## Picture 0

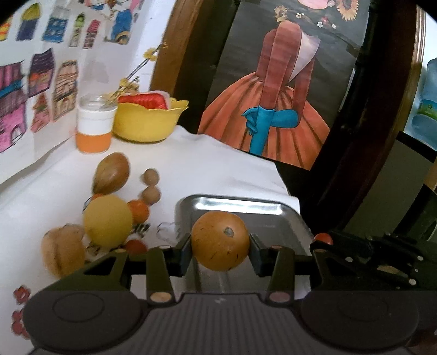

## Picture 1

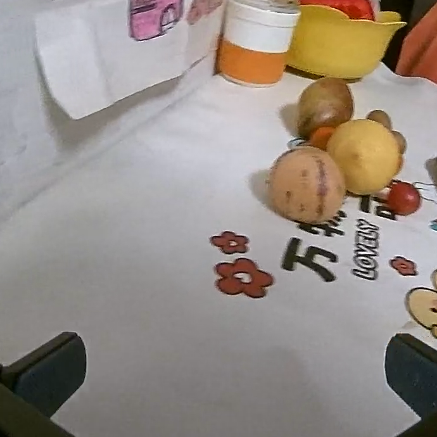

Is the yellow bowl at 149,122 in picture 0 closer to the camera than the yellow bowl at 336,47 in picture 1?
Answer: yes
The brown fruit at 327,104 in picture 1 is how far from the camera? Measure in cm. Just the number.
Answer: 40.7
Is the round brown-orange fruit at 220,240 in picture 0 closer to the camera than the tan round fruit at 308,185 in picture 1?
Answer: yes
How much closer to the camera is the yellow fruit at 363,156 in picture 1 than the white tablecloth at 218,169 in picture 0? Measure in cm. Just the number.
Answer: 14.0
